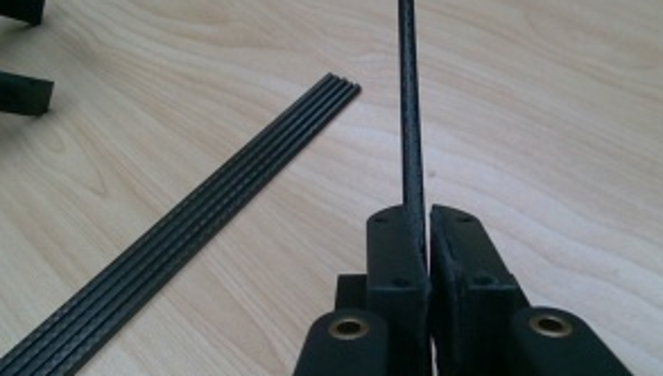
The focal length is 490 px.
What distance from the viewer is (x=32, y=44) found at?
0.36m

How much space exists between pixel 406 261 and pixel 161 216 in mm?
199

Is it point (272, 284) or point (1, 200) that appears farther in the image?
point (1, 200)

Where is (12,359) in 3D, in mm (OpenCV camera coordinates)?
(-139, 75, 225)

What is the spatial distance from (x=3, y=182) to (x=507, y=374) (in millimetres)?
305

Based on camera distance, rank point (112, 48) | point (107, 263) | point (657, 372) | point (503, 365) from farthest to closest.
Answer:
point (112, 48)
point (107, 263)
point (657, 372)
point (503, 365)

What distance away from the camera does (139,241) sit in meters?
0.25

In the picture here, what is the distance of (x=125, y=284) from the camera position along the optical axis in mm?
235

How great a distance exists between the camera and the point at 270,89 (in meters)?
0.29

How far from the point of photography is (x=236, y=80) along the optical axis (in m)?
0.30

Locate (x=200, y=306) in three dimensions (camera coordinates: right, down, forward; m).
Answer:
(-0.058, 0.053, 0.224)

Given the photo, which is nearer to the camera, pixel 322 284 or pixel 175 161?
pixel 322 284

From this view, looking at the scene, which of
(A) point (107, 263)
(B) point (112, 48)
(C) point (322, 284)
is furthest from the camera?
(B) point (112, 48)

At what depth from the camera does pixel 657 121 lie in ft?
0.74

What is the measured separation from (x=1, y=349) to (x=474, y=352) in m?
0.24

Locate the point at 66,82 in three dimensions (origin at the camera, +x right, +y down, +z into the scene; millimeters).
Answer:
(-165, -66, 329)

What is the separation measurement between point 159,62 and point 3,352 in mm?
182

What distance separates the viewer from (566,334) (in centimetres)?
6.4

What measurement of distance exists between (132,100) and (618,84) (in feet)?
0.90

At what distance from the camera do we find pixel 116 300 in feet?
0.76

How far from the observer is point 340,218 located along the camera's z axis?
0.766ft

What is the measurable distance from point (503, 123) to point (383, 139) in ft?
0.20
